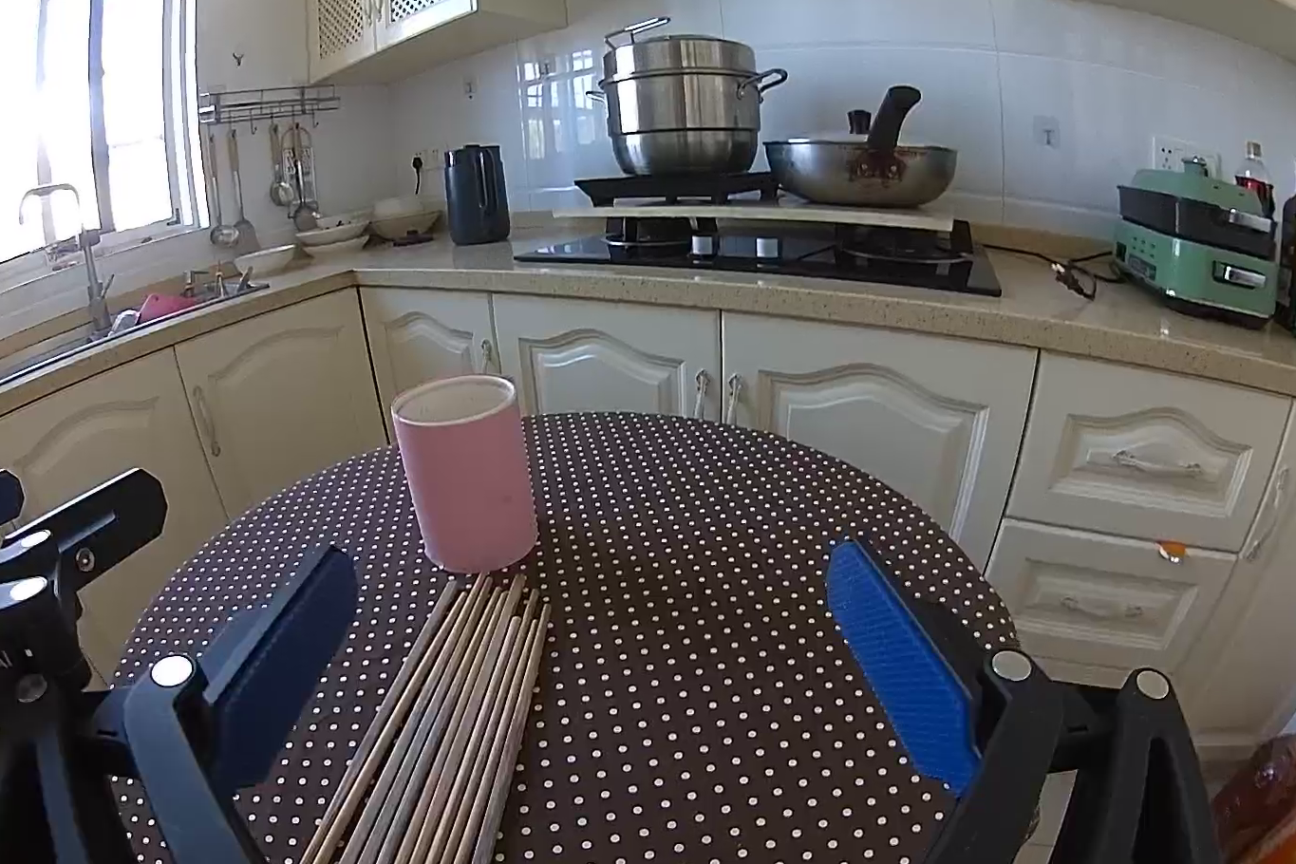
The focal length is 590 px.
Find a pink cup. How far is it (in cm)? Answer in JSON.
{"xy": [468, 485], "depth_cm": 34.3}
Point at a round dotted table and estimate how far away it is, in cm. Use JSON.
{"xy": [731, 600], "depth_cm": 32.3}
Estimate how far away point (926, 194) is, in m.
0.722
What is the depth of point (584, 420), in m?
0.576
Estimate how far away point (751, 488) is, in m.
0.435
